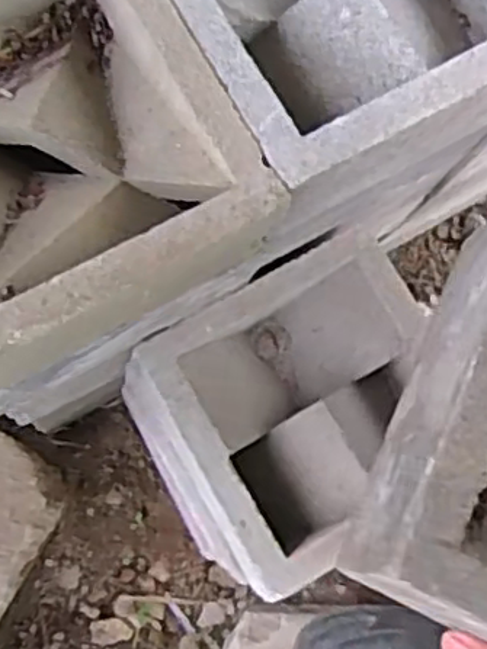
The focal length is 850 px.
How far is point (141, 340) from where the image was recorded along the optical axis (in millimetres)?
599

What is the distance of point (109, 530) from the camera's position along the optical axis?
946 millimetres

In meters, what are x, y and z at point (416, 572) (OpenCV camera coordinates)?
(0.071, 0.101, 0.370)

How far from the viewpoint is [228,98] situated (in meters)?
0.438

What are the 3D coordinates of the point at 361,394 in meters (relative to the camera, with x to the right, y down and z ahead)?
(0.086, 0.050, 0.648)

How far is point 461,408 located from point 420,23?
0.733ft

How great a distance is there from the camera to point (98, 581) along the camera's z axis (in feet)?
3.069

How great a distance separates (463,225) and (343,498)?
555 millimetres

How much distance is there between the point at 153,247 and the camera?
1.359ft

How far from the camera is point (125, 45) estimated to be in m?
0.465

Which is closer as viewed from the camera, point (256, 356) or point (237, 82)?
point (237, 82)

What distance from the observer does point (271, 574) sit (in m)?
0.588

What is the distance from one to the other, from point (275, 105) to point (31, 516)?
570 mm

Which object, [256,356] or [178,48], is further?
[256,356]

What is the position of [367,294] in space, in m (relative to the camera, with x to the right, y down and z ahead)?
(0.092, -0.024, 0.645)

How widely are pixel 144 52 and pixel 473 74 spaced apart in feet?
0.578

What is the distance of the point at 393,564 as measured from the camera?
0.377m

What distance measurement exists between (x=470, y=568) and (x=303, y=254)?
11.90 inches

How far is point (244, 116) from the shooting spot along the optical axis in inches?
17.20

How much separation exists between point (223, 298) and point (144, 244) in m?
0.200
